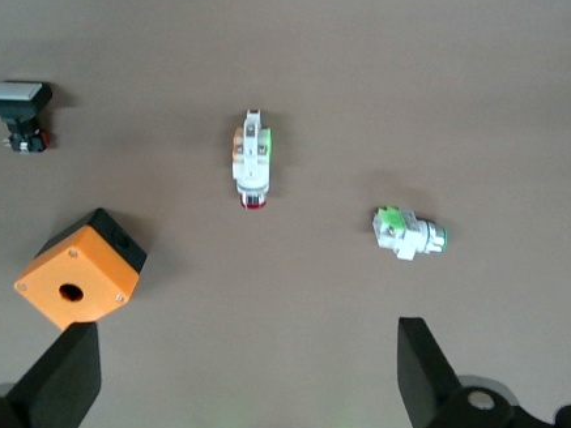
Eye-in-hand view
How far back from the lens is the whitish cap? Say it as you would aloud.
forty-one centimetres
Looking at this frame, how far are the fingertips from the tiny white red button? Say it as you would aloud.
twenty-six centimetres
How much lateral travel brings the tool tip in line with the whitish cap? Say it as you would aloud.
twenty-one centimetres to the left
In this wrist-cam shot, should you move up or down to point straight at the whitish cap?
up
